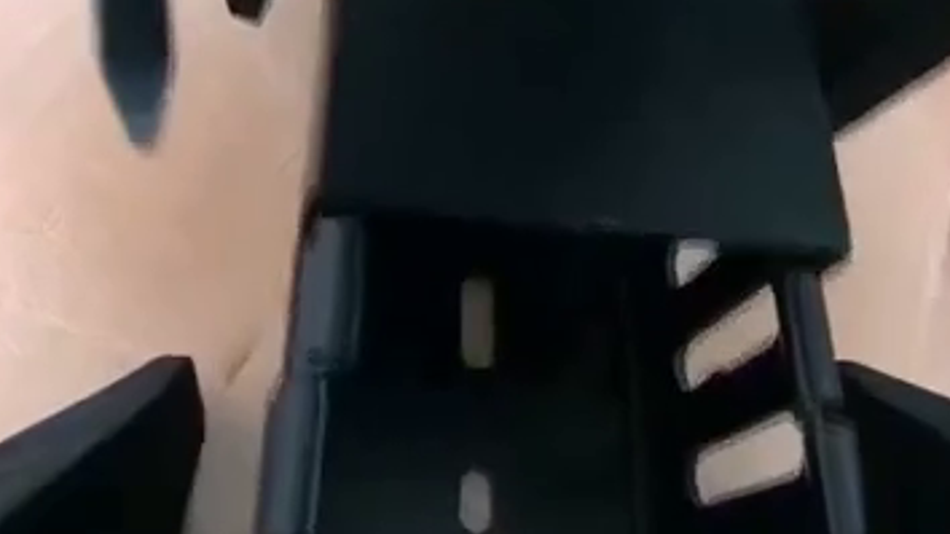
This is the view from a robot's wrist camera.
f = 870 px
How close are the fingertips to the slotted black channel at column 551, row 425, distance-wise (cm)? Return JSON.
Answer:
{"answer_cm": 0.6}
